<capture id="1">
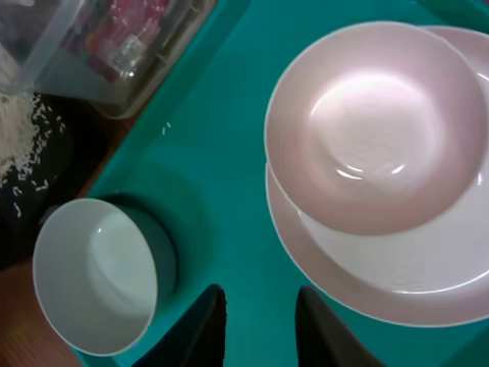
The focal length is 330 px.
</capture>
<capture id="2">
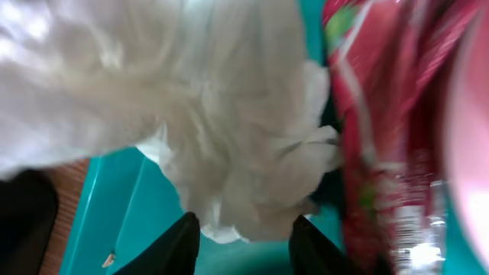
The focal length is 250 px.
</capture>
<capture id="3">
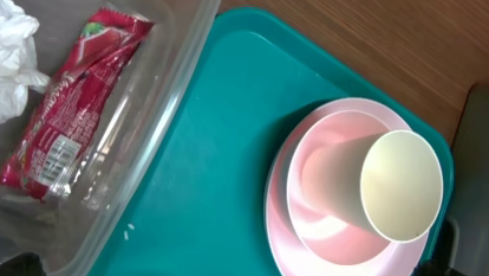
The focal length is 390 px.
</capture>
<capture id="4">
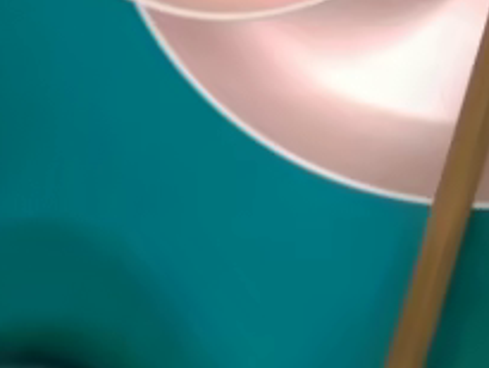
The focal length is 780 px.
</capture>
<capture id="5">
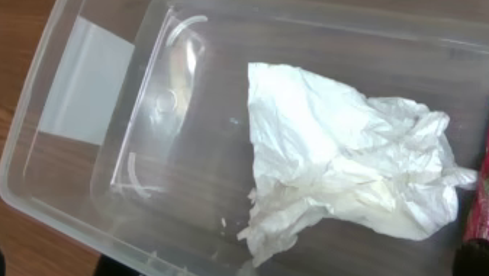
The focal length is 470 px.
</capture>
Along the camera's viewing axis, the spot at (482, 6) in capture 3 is 456 mm out.
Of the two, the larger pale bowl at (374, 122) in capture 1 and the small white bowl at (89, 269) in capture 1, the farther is the small white bowl.
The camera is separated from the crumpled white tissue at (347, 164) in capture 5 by 275 mm.
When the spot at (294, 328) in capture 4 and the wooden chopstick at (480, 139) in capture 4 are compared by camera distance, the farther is the spot at (294, 328) in capture 4.
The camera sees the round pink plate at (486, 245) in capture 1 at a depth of 203 mm.
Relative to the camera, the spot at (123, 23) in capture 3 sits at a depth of 259 mm.
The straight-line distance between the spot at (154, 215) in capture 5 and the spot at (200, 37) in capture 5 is 142 mm.
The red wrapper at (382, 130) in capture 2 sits 71 mm from the camera.
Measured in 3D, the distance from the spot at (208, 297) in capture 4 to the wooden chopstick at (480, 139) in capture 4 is 96 mm.
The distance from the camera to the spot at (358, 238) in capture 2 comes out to 73 mm.
